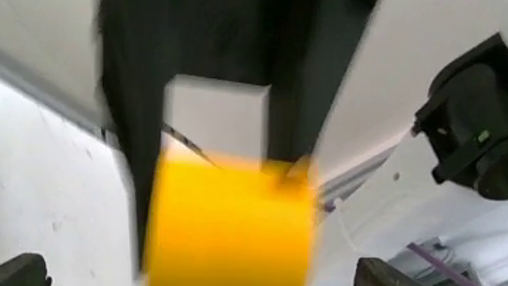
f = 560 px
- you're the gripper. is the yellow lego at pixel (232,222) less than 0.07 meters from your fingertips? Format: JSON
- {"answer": true}
